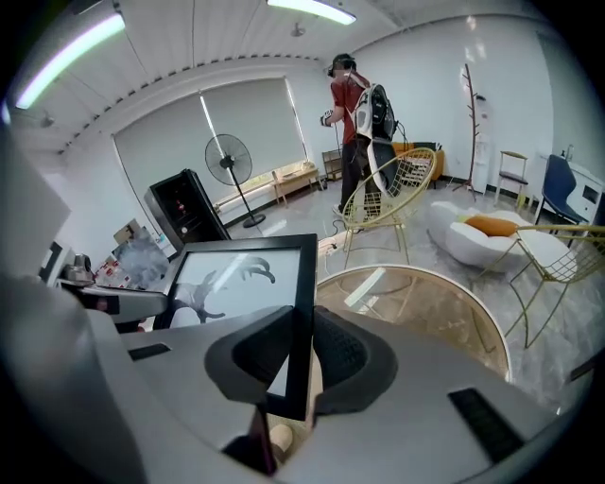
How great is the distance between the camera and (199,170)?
2.115 meters

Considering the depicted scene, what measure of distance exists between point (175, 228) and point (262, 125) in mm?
2531

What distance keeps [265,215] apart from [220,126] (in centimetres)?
187.9

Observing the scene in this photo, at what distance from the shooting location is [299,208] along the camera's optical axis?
2.296 meters

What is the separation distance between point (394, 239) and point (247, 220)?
2.262 meters

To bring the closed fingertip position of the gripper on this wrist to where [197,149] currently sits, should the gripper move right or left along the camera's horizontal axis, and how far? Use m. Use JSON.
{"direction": "left", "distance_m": 1.916}

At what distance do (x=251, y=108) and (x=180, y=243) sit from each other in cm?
273.5

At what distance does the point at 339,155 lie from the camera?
3.117 metres

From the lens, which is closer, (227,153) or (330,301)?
(330,301)

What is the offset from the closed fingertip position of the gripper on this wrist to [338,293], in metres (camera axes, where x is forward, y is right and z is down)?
(0.313, 0.111, 0.121)

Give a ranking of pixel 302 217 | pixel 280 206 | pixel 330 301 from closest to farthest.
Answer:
1. pixel 330 301
2. pixel 302 217
3. pixel 280 206

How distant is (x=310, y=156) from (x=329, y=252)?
2.726 metres

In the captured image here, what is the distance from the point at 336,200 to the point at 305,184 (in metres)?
1.202

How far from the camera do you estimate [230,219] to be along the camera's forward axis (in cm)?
248.1

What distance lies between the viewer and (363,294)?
15.86 inches

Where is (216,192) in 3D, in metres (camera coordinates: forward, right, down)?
(2.398, -1.694, -0.854)

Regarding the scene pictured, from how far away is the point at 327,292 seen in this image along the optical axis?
421 mm

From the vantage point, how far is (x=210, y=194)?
7.727ft

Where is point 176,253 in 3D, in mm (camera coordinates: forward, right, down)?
(2133, -2407, 309)

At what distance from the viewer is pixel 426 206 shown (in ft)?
4.404

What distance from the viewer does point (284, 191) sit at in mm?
2890

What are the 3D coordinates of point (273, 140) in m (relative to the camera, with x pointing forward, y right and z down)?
(2.577, -0.649, -1.990)

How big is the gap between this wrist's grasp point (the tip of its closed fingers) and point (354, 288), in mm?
372

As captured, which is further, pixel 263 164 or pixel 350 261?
pixel 263 164

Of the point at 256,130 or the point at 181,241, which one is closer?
the point at 181,241

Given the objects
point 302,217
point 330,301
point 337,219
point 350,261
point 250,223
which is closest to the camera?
point 330,301

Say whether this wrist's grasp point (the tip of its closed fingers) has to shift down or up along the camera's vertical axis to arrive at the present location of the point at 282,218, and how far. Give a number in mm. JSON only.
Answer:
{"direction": "up", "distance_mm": 331}
